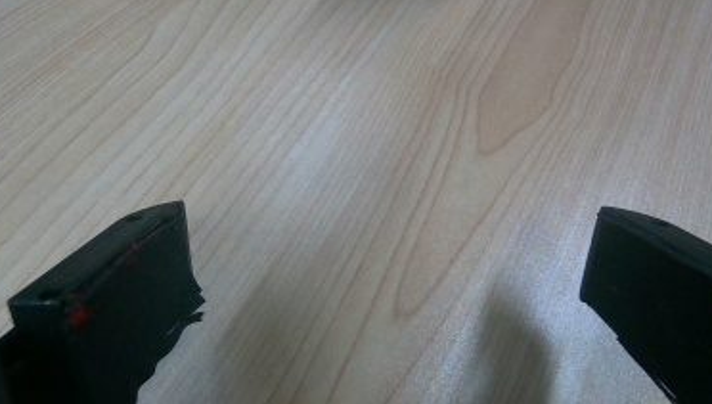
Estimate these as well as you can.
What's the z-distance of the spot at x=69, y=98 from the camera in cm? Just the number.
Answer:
14.2
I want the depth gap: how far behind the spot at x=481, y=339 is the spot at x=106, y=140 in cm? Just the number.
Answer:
2.8
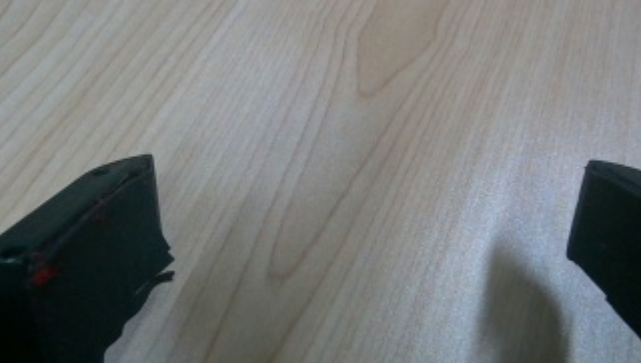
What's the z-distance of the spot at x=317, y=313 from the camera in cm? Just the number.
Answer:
10.2
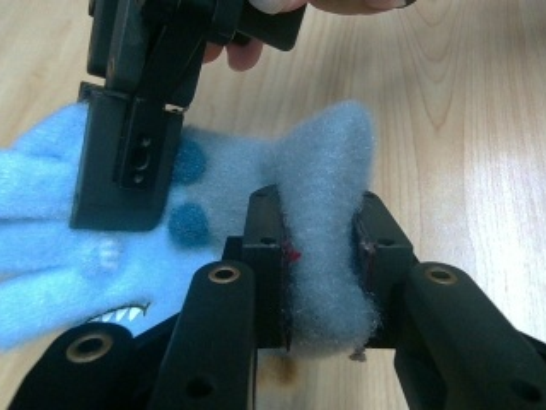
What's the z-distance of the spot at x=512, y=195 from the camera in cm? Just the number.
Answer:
16.6
